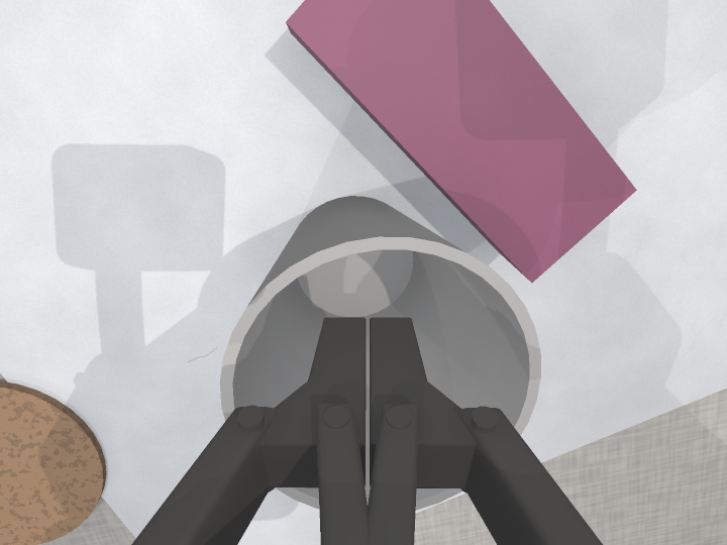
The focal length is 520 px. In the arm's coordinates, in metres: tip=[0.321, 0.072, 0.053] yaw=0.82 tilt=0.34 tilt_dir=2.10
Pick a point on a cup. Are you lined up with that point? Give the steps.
Cup: at (435, 292)
Where the gripper would land: (343, 227)
Offset right in the picture ≈ 0.033 m
Offset up in the picture ≈ -0.018 m
Picture right, in the arm's axes = (cos(yaw), sin(yaw)) = (cos(0.82), sin(0.82)) = (0.682, 0.731)
Picture up, in the arm's axes = (-sin(yaw), cos(yaw)) = (-0.731, 0.682)
Move = offset right × picture right + offset up × picture up = 0.033 × (0.682, 0.731) + (-0.018) × (-0.731, 0.682) = (0.036, 0.012) m
New position = tip + move = (0.321, 0.072) + (0.036, 0.012) = (0.357, 0.084) m
Distance to move = √(0.036² + 0.012²) = 0.038 m
Lined up (within 0.02 m)? 0.038 ≥ 0.02, so no
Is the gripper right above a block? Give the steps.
Block: at (472, 117)
Where the gripper would land: (343, 227)
Offset right in the picture ≈ 0.040 m
Offset up in the picture ≈ 0.045 m
Picture right, in the arm's axes = (cos(yaw), sin(yaw)) = (cos(0.82), sin(0.82)) = (0.682, 0.731)
Picture up, in the arm's axes = (-sin(yaw), cos(yaw)) = (-0.731, 0.682)
Move = offset right × picture right + offset up × picture up = 0.040 × (0.682, 0.731) + 0.045 × (-0.731, 0.682) = (-0.006, 0.060) m
New position = tip + move = (0.321, 0.072) + (-0.006, 0.060) = (0.315, 0.132) m
Distance to move = √((-0.006)² + 0.060²) = 0.060 m
Lined up (within 0.02 m)? 0.060 ≥ 0.02, so no
